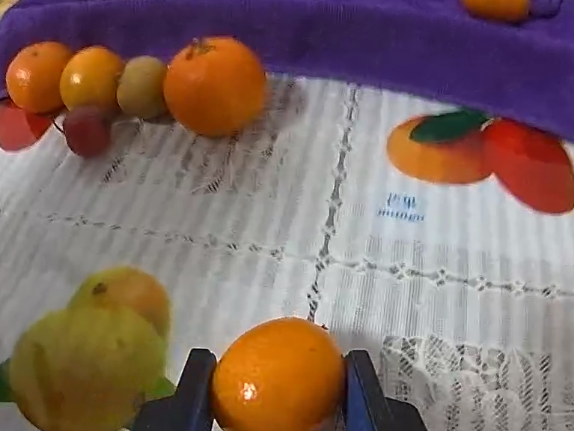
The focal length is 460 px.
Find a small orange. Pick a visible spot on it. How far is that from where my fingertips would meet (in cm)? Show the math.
Where the fingertips would meet: at (282, 373), depth: about 12.9 cm
Small orange: at (278, 385), depth: about 9.8 cm
Forward = object depth - fingertip depth = 9.8 - 12.9 = -3.1 cm
Right of the fingertips: about -0.1 cm
Down from the fingertips: about -0.6 cm
Distance = sqrt(forward^2 + right^2 + down^2) = sqrt((-3.1)^2 + (-0.1)^2 + (-0.6)^2) = 3.2 cm
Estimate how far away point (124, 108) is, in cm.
19.2
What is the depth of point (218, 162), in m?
0.182
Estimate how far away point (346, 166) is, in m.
0.175
